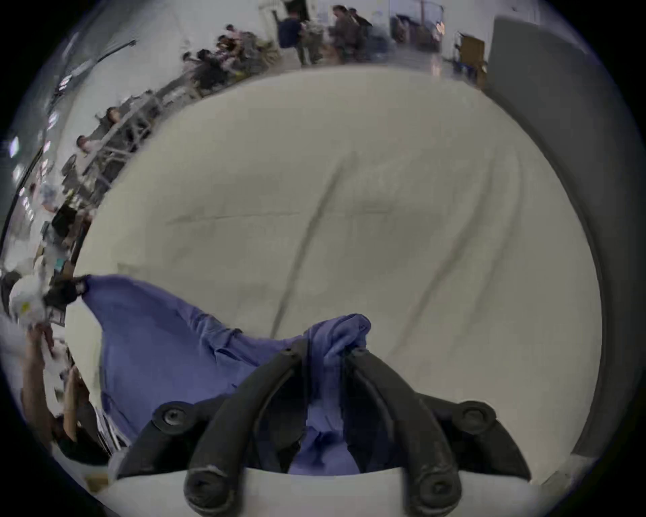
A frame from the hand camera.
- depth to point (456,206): 9in
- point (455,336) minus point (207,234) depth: -4in
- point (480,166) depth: 10in
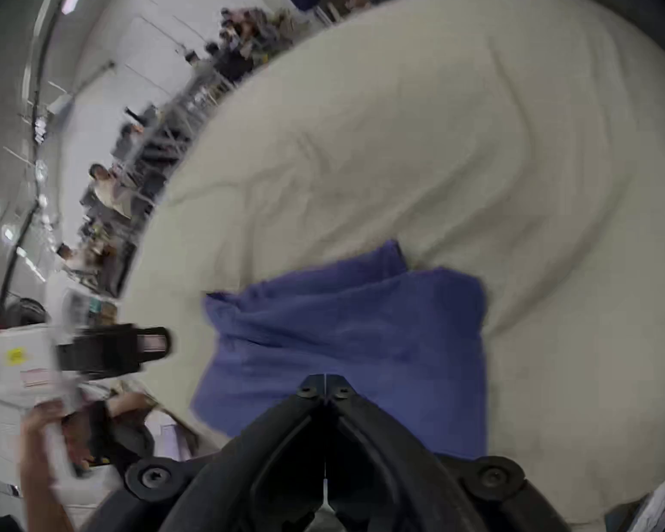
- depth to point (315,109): 16in
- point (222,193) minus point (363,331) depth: 11in
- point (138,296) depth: 24in
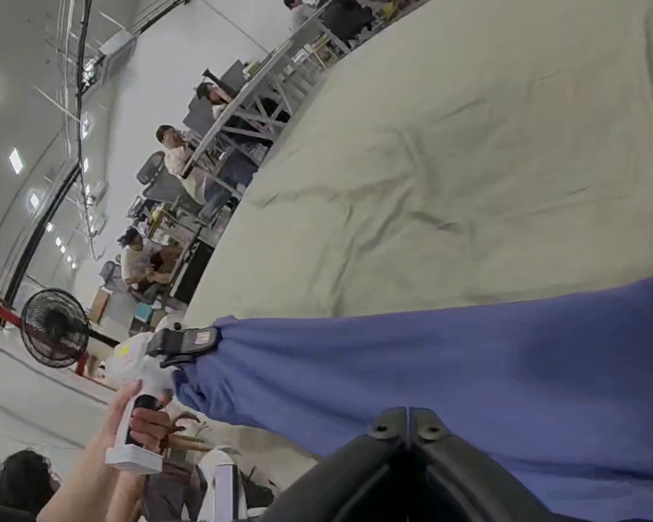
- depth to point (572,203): 9in
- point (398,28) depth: 40in
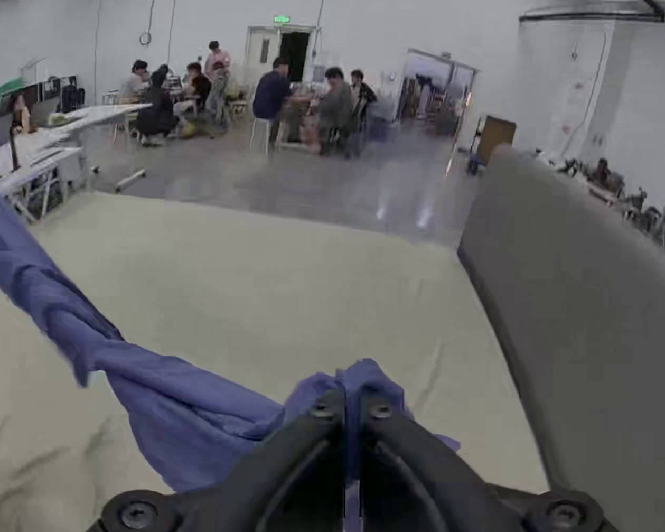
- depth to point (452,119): 239in
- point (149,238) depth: 39in
